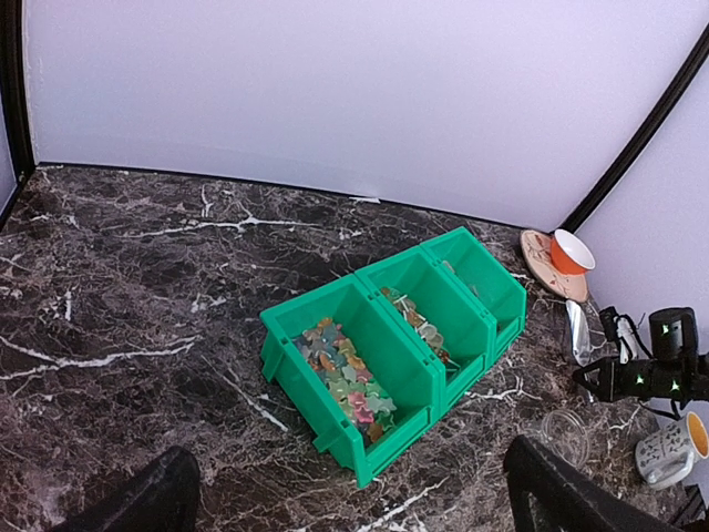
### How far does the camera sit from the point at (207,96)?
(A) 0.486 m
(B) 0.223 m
(A) 0.486 m

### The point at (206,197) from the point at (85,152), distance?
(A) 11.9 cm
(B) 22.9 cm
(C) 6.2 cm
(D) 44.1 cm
(B) 22.9 cm

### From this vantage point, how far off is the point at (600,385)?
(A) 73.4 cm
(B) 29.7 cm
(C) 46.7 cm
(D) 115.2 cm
(C) 46.7 cm

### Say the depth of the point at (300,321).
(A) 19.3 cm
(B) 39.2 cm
(B) 39.2 cm

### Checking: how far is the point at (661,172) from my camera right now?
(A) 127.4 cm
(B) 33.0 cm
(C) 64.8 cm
(C) 64.8 cm

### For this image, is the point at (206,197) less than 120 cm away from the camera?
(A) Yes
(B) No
(A) Yes

